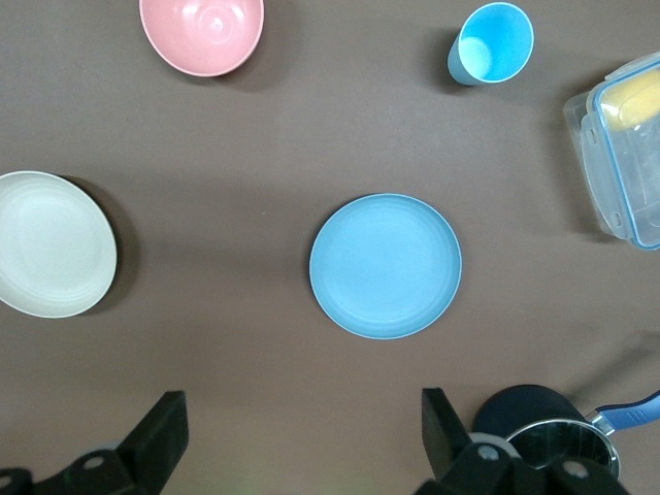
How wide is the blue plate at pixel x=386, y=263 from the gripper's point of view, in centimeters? Somewhere near 20.3 cm.
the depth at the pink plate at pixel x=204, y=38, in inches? Approximately 18.9 in.
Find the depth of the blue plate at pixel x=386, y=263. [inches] Maybe 21.5 in.
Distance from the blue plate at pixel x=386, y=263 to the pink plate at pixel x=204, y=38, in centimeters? About 36.3 cm apart.
